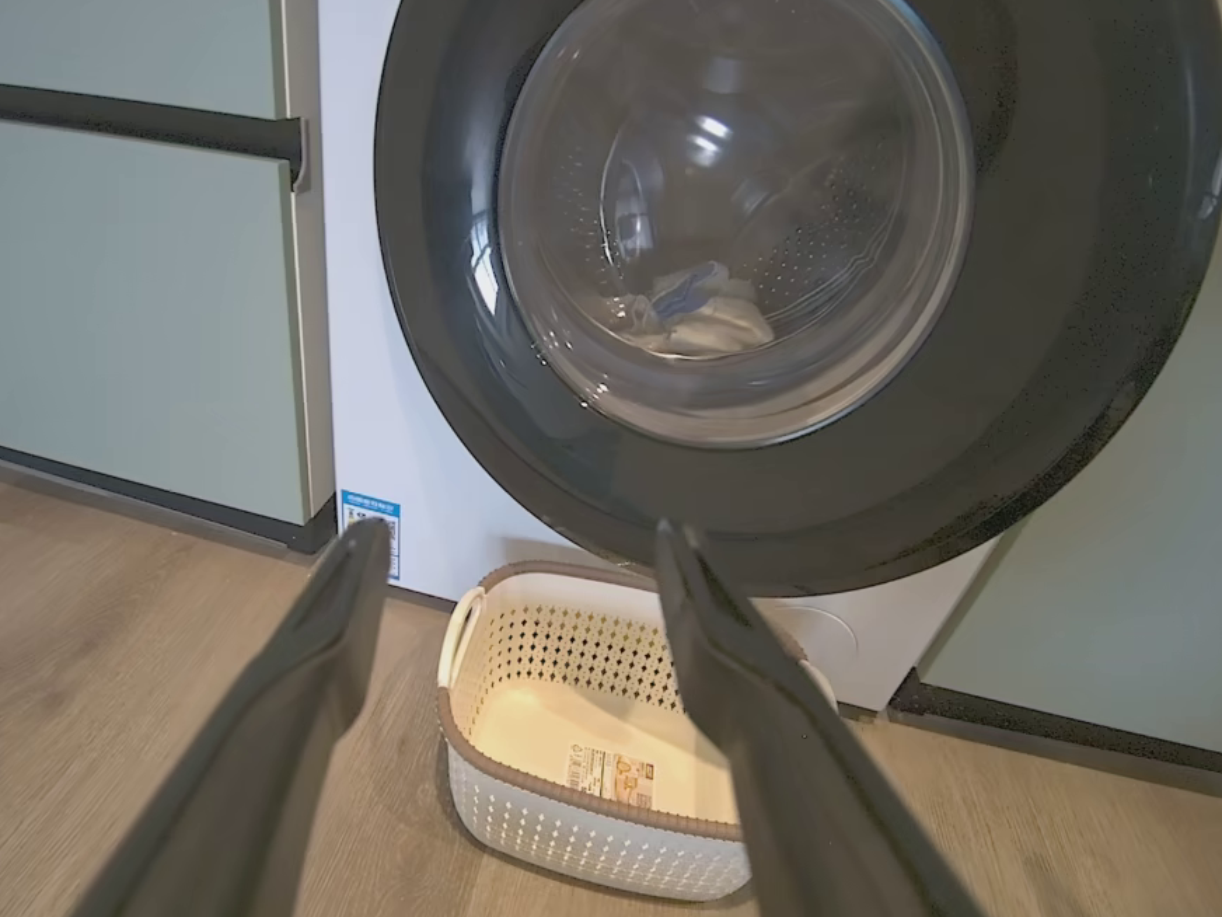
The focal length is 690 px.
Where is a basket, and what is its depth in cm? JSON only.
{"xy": [537, 680], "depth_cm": 70.0}
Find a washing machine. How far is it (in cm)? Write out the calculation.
Pixel: (774, 204)
Opposite edges: (330, 330), (1179, 330)
Size in the image = 1179 − 330 = 849 px
Real size ≈ 56.8 cm
Distance = focal length × real size ÷ size in the image = 690 × 56.8 ÷ 849 = 46.2 cm
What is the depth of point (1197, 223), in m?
0.27
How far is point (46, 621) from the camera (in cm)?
73.9
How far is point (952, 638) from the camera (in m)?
0.63
